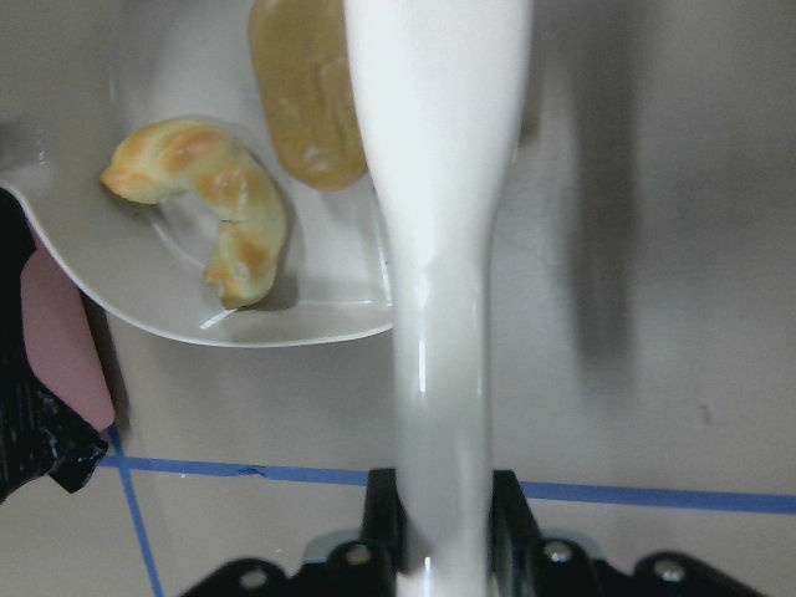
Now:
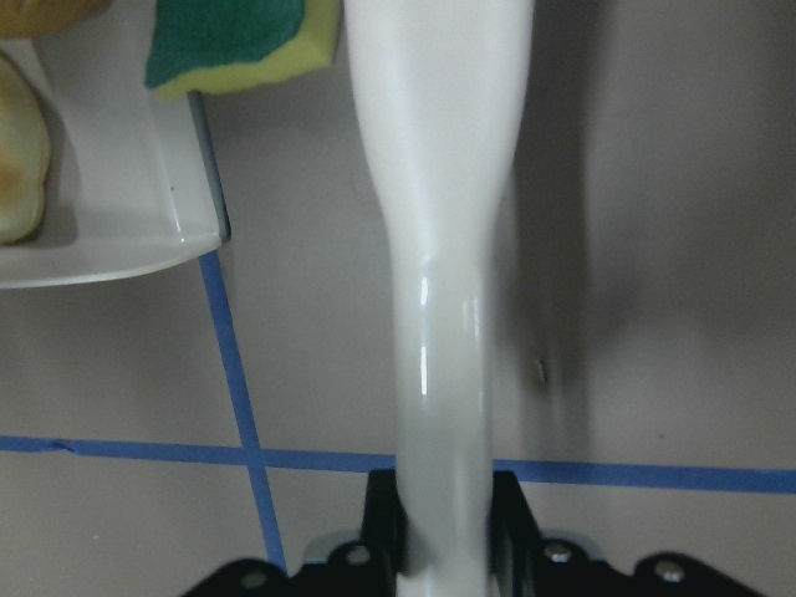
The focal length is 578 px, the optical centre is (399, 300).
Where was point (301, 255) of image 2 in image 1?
[495, 320]
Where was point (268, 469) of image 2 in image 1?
hidden
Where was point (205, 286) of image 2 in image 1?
hidden
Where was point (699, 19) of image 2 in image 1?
out of view
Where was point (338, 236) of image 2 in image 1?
[530, 306]
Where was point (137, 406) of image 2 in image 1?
[330, 439]
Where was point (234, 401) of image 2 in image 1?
hidden
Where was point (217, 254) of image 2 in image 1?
hidden
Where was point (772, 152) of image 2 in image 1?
out of view
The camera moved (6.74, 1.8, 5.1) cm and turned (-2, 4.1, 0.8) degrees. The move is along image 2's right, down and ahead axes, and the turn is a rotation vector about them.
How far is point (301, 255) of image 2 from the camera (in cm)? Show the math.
Same point in image 1: (495, 320)
Lens distortion: small
With the camera's turn undone = (495, 320) rotated by (2, -4.1, -0.8) degrees = (453, 299)
Parallax in x = 453 - 301 = 152 px
Pixels from centre = 453 - 399 = 54 px
Depth = (focal length * move right - pixels from centre * move ahead) / parallax = (578 * 6.74 - 54 * 5.1) / 152 = (3895.72 - 275.4) / 152 = 3620.32 / 152 = 23.8 cm
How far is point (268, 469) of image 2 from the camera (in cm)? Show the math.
Same point in image 1: hidden, so can't triangulate
Estimated depth: about 27.7 cm
